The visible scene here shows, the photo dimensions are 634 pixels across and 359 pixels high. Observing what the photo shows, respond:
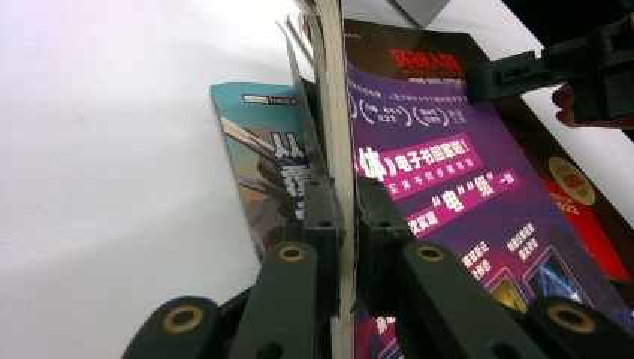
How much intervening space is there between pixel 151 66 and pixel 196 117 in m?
0.03

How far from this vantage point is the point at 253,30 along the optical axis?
18.6 centimetres

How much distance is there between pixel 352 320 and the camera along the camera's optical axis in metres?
0.08

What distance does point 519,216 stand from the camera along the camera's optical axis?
18.6 centimetres

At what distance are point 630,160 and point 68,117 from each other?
47.4 centimetres

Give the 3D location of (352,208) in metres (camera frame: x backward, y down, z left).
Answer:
(-0.091, 0.008, -0.010)

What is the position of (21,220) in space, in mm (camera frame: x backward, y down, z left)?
(-94, 12, 86)

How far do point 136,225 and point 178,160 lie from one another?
30mm

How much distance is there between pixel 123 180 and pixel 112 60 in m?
0.06

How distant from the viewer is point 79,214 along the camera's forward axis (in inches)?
3.99

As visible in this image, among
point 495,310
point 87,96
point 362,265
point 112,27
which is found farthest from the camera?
point 112,27

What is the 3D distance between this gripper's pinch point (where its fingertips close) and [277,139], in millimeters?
48

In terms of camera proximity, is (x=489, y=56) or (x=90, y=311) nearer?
(x=90, y=311)

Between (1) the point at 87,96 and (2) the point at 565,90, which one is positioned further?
(2) the point at 565,90

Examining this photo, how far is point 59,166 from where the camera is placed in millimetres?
106

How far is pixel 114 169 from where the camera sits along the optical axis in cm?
11.3

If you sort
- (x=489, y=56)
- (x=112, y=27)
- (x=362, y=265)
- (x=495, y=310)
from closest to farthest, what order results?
(x=495, y=310)
(x=362, y=265)
(x=112, y=27)
(x=489, y=56)

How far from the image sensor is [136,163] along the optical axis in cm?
11.8

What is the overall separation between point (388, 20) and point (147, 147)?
0.743ft

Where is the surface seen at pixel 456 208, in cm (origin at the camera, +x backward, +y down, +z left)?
(-16.5, 1.5, -7.1)

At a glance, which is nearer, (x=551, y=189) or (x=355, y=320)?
(x=355, y=320)

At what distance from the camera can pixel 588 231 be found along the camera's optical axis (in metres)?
0.22

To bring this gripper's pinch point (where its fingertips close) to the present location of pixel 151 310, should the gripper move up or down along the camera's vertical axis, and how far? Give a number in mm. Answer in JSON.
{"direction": "down", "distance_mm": 32}

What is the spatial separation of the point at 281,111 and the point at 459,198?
0.10 m

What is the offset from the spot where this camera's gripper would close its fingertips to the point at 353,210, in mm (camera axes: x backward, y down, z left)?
(23, 1, -1)

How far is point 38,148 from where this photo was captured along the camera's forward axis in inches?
4.17

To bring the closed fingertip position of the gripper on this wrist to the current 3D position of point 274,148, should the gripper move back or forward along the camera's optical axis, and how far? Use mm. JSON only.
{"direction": "forward", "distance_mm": 27}
